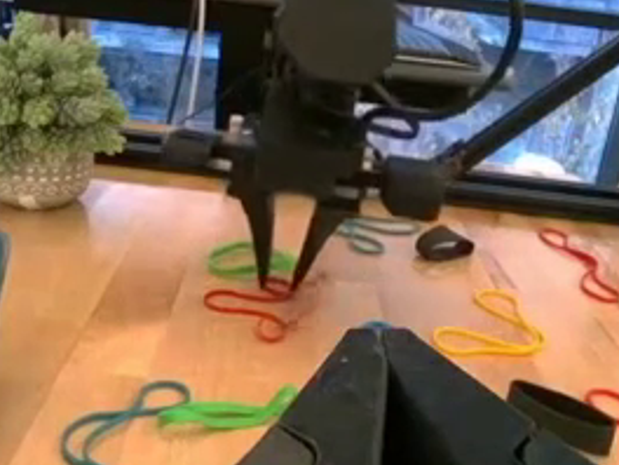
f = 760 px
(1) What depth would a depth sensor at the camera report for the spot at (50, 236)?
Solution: about 58.3 cm
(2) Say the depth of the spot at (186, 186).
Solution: about 73.0 cm
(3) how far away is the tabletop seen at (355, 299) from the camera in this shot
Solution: about 55.5 cm
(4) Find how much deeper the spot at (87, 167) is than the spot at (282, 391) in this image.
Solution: about 19.1 cm
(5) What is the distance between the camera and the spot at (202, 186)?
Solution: about 73.6 cm
